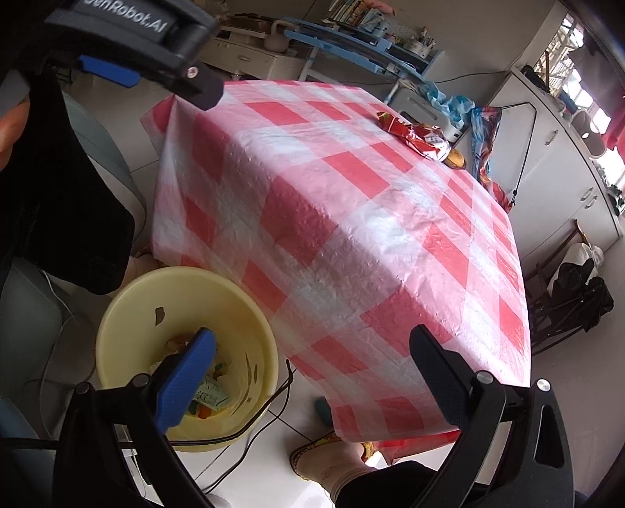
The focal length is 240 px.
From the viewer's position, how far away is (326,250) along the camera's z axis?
16.8cm

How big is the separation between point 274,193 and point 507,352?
0.812 ft

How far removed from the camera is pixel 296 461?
1.175ft

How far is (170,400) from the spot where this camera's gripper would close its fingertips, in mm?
85

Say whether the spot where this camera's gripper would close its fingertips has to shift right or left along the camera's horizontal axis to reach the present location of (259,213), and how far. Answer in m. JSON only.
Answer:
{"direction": "left", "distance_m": 0.045}

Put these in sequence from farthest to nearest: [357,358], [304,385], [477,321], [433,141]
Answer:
[304,385] > [433,141] > [357,358] > [477,321]

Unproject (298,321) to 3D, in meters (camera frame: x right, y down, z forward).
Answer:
(-0.015, 0.064, 0.256)

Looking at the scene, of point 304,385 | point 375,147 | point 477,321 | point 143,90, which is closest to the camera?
point 477,321

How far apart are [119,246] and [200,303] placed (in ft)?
0.497

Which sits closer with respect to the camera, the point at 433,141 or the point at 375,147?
the point at 375,147

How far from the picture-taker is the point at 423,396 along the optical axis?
194 mm

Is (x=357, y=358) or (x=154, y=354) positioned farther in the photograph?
(x=154, y=354)

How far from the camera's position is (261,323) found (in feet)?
0.895

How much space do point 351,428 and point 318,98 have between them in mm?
515

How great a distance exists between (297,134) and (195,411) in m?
0.482

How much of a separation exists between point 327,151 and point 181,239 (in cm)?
23.7

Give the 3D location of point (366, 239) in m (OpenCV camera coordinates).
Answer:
(0.036, -0.016, 0.158)

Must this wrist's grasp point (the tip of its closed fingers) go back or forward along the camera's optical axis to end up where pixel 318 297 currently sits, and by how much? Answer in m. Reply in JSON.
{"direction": "forward", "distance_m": 0.078}

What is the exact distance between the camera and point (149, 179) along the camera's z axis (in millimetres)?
621

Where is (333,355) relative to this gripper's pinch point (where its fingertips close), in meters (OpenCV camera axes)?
(0.022, 0.067, 0.126)

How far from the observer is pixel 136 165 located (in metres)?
0.630

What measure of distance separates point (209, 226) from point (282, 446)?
0.449 m

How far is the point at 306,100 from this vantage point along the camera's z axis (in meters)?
0.284

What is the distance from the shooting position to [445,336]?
0.487 ft

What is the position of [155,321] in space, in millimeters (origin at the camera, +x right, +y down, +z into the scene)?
(-250, 93, 318)

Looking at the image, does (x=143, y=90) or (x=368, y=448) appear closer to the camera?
(x=368, y=448)

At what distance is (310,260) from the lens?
0.185 metres
